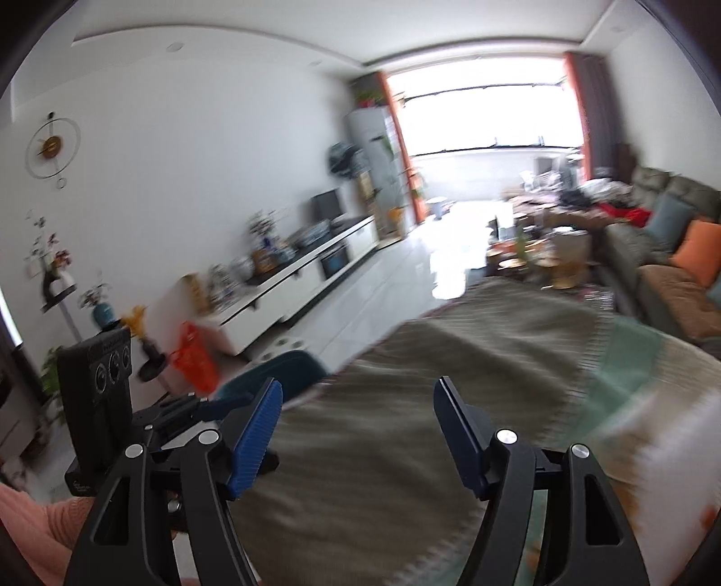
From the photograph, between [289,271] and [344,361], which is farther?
[289,271]

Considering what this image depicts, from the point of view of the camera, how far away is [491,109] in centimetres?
326.8

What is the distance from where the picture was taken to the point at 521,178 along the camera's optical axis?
354.3cm

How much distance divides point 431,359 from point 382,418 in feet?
0.290

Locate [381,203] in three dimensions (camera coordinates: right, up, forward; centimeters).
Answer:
(30.5, 130.9, 317.4)

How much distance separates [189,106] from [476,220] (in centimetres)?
342.5

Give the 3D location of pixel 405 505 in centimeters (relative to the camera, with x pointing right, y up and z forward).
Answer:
(3.7, -14.5, 16.8)

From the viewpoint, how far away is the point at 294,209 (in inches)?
94.05

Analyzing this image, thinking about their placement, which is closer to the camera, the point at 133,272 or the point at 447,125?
the point at 133,272

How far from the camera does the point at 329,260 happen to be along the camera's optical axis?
2.311 meters

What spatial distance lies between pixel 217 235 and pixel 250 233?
0.299 meters

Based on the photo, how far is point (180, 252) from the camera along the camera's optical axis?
1.548 metres

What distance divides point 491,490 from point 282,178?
2614mm

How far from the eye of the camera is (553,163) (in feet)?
8.963

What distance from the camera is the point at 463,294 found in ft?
1.321

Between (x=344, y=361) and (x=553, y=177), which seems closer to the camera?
(x=344, y=361)

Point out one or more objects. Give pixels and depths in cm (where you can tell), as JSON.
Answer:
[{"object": "white TV cabinet", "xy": [289, 289], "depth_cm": 194.2}, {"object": "tablecloth", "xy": [451, 370]}, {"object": "bin", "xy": [275, 368], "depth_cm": 48.3}, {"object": "orange bag", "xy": [194, 356], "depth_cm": 146.0}, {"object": "cluttered coffee table", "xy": [536, 253], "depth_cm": 93.6}]

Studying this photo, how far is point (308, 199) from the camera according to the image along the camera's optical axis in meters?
2.552
